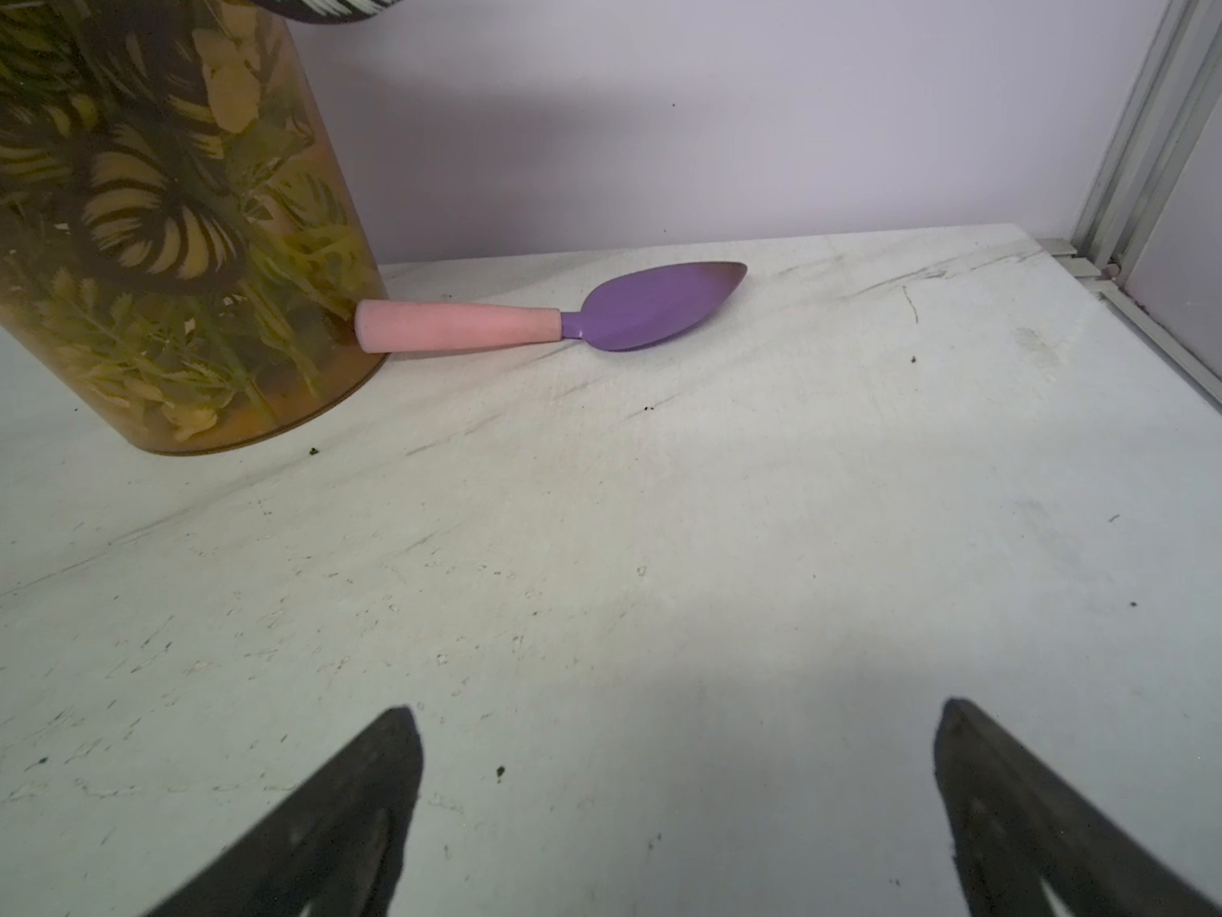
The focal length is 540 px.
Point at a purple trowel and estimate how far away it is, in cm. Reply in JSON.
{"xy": [645, 309], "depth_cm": 31.3}
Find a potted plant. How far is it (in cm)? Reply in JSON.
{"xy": [143, 245], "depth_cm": 20.6}
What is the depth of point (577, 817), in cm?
15.0
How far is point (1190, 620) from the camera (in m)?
0.180
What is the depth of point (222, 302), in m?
0.229
